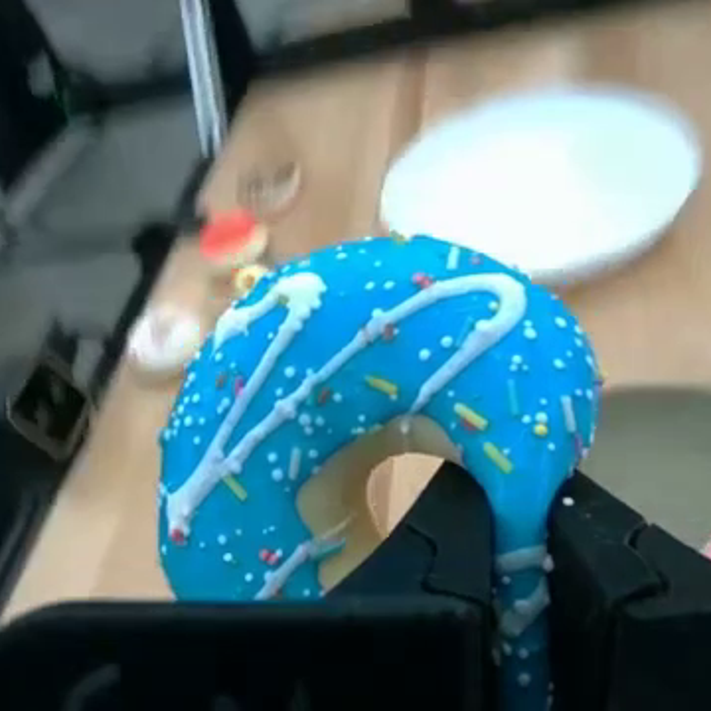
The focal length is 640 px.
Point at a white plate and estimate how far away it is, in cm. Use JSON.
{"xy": [548, 178], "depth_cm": 40.6}
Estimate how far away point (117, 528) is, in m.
0.308
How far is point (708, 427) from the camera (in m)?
0.260
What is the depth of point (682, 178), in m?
0.357
